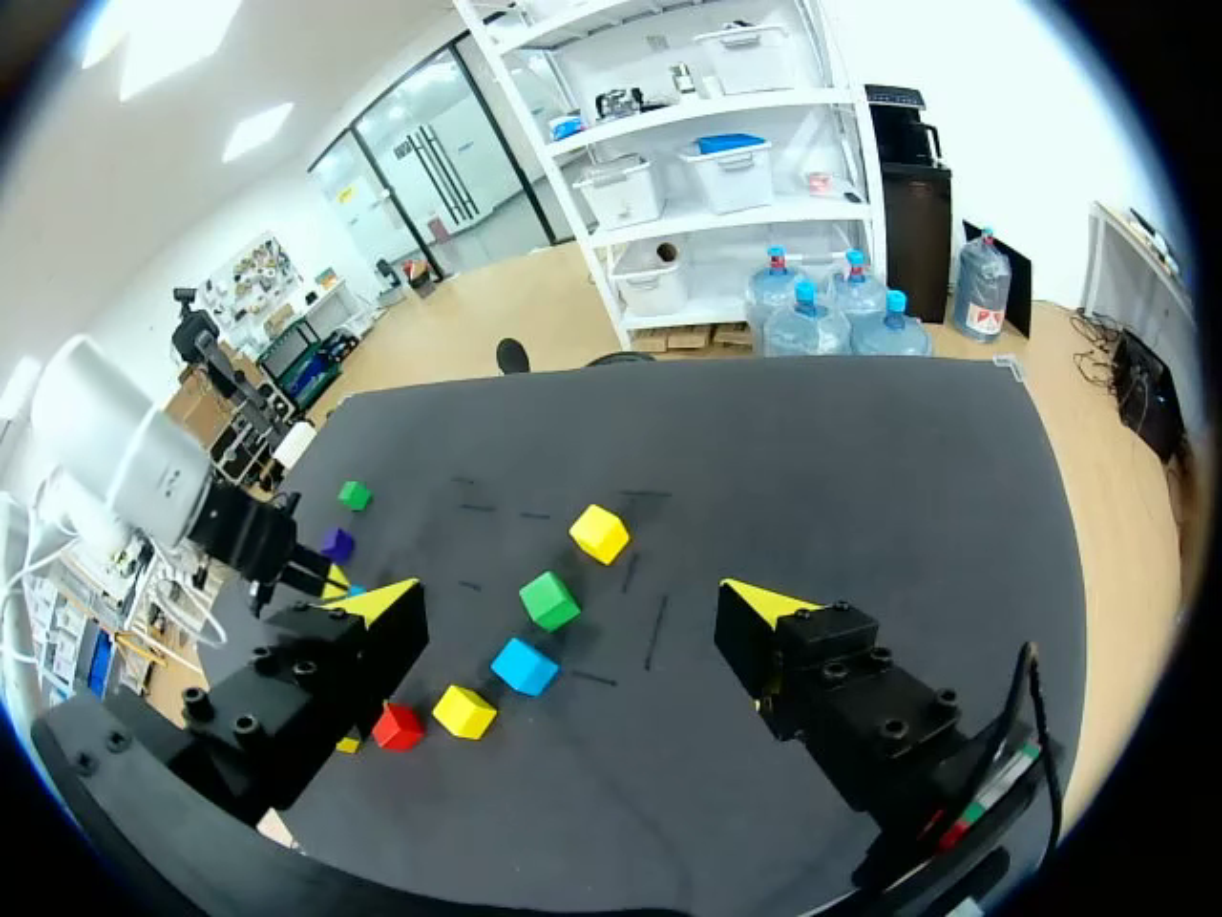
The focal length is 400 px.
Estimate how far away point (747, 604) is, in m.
0.087
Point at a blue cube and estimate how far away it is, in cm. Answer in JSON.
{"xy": [520, 663], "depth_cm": 24.7}
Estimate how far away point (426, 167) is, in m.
2.928
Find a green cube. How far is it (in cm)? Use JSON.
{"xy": [548, 602], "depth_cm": 27.5}
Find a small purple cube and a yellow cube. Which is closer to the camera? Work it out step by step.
Small purple cube: pixel (337, 545), depth ≈ 42.0 cm
Yellow cube: pixel (600, 533), depth ≈ 29.8 cm
Compare the depths: 29.8 < 42.0
Answer: yellow cube
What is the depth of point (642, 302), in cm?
159.2
